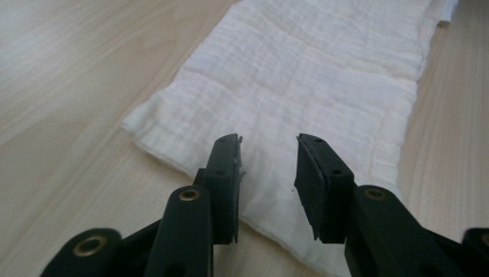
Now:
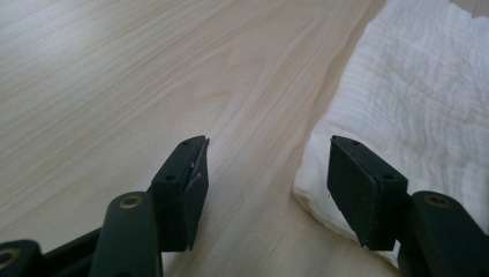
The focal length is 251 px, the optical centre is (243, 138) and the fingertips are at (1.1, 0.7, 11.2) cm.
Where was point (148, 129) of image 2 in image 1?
[102, 76]
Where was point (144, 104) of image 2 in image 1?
[98, 57]
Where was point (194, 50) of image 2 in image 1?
[141, 10]
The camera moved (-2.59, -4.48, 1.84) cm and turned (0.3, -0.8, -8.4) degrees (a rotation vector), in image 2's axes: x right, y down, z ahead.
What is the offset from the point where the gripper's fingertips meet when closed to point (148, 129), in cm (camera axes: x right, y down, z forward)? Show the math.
In image 1: (102, 76)
Lens distortion: small
Without the rotation = (102, 76) rotated by (-0.3, 0.8, 8.4) degrees = (117, 58)
Disparity in y = 58 - 129 = -71 px
Pixels from centre = 58 - 138 = -80 px
Depth = (focal length * move down - pixels from centre * move ahead) / disparity = (251 * (-4.48) - (-80) * 1.84) / (-71) = (-1124.48 - (-147.2)) / (-71) = -977.28 / (-71) = 13.8 cm
Right of the camera = (x - centre x) * depth / focal length = (148 - 243) * 13.8 / 251 = -5.2 cm
Down from the camera = (y - centre y) * depth / focal length = (129 - 138) * 13.8 / 251 = -0.5 cm
Offset = (right, down, depth) - fingertips = (-5.2, -0.5, 13.8) - (1.1, 0.7, 11.2) = (-6.3, -1.2, 2.6) cm
Is that point where the fingertips would close? no
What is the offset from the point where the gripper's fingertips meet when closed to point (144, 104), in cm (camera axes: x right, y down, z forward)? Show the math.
In image 1: (98, 57)
Lens distortion: small
Without the rotation = (98, 57) rotated by (-0.3, 0.8, 8.4) degrees = (116, 39)
Disparity in y = 39 - 104 = -65 px
Pixels from centre = 39 - 138 = -99 px
Depth = (focal length * move down - pixels from centre * move ahead) / disparity = (251 * (-4.48) - (-99) * 1.84) / (-65) = (-1124.48 - (-182.16)) / (-65) = -942.32 / (-65) = 14.5 cm
Right of the camera = (x - centre x) * depth / focal length = (144 - 243) * 14.5 / 251 = -5.7 cm
Down from the camera = (y - centre y) * depth / focal length = (104 - 138) * 14.5 / 251 = -2.0 cm
Offset = (right, down, depth) - fingertips = (-5.7, -2.0, 14.5) - (1.1, 0.7, 11.2) = (-6.8, -2.7, 3.3) cm
Is that point where the fingertips would close? no
